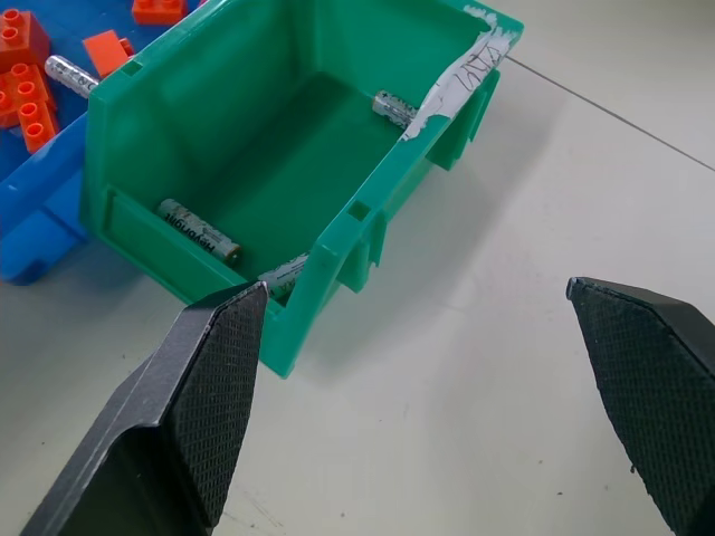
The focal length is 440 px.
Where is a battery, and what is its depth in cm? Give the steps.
Pixel: (174, 212)
Edge pixels: (161, 204), (238, 258)
Size in the image = sqrt((238 - 161)^2 + (258 - 204)^2) = 94 px
Real size: about 5.0 cm
Distance = focal length * real size / size in the image = 440 * 5.0 / 94 = 23.4 cm
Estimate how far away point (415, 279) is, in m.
0.244
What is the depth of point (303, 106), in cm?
28.7
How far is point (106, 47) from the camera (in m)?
0.264
